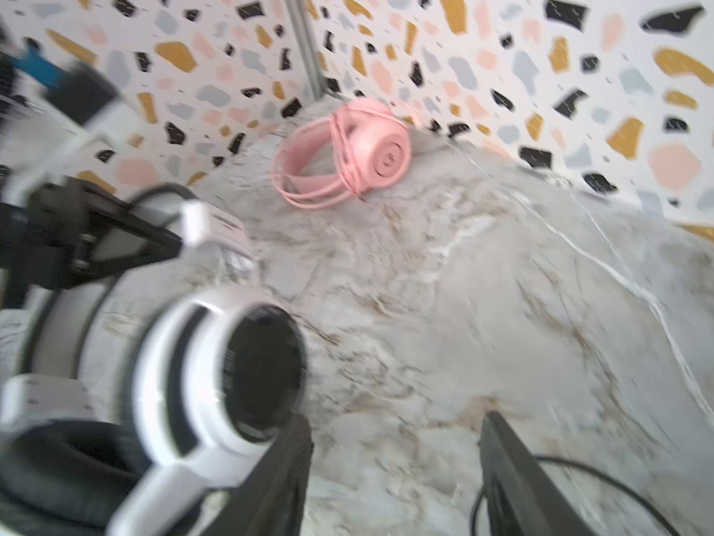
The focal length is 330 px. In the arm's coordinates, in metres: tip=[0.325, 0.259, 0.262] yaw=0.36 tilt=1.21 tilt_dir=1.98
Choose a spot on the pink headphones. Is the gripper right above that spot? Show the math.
Pink headphones: pixel (369, 137)
Going straight down, the gripper lands at: (433, 516)
Error right in the picture ≈ -0.052 m
Error up in the picture ≈ 0.393 m
Picture right, in the arm's axes = (cos(yaw), sin(yaw)) = (cos(0.36), sin(0.36)) = (0.936, 0.352)
Picture up, in the arm's axes = (-sin(yaw), cos(yaw)) = (-0.352, 0.936)
Move = error right × picture right + error up × picture up = -0.052 × (0.936, 0.352) + 0.393 × (-0.352, 0.936) = (-0.187, 0.350) m
New position = tip + move = (0.325, 0.259) + (-0.187, 0.350) = (0.138, 0.609) m
Distance to move = √((-0.187)² + 0.350²) = 0.397 m
Lined up (within 0.02 m)? 0.397 ≥ 0.02, so no
